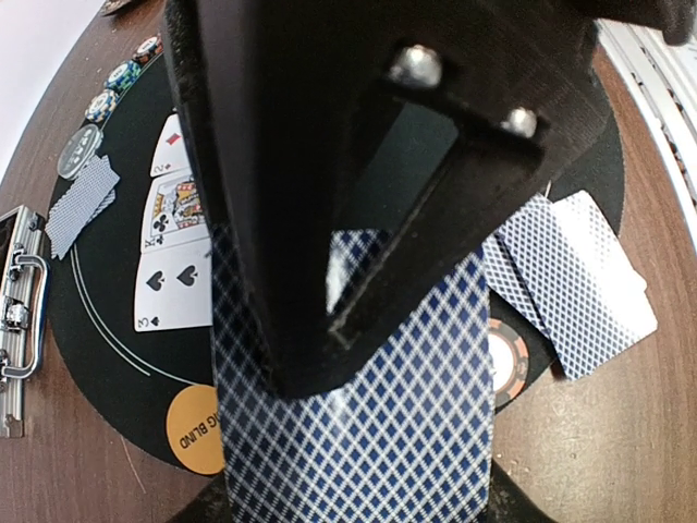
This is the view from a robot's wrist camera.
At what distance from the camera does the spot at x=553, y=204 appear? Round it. 17 cm
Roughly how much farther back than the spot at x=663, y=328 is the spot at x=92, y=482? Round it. 3 cm
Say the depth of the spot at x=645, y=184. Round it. 17 cm
